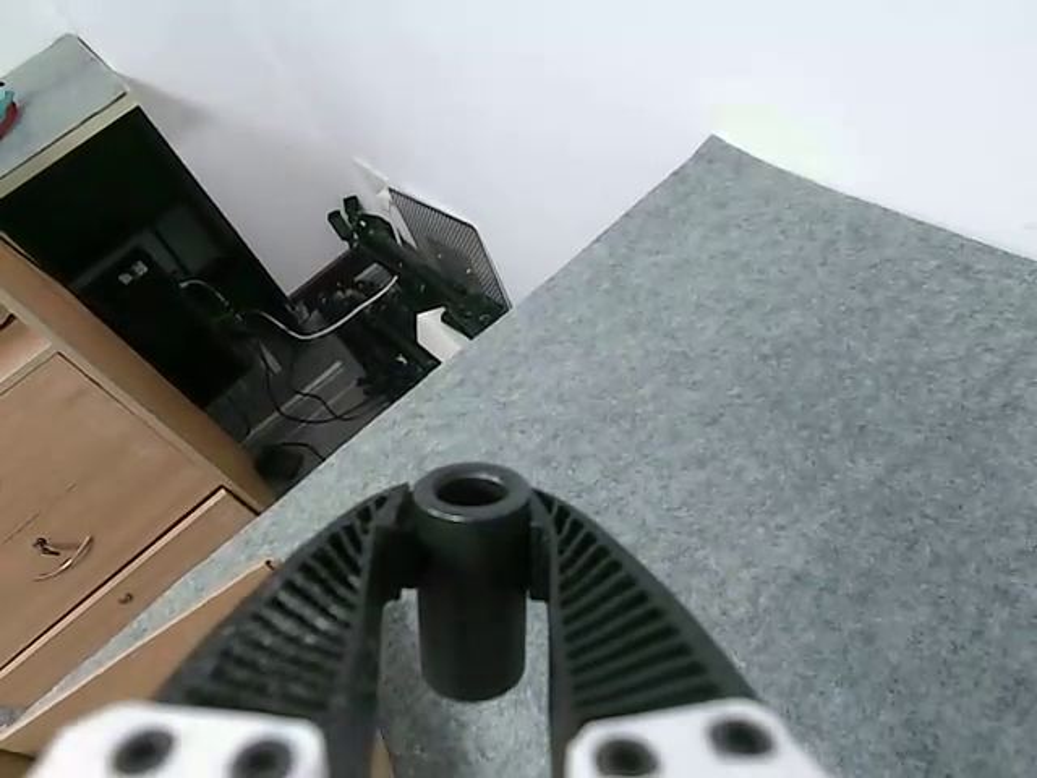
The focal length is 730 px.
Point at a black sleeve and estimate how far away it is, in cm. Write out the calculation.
Position in the image: (472, 585)
Endpoints: (417, 579), (530, 584)
Span in pixels = √((530 - 417)² + (584 - 579)²) = 113 px
Physical span ≈ 1.9 cm
Distance = focal length · physical span / span in pixels = 730 · 1.9 / 113 = 12.3 cm
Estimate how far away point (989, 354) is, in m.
0.402
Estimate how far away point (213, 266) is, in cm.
142.6
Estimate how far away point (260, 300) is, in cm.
151.6
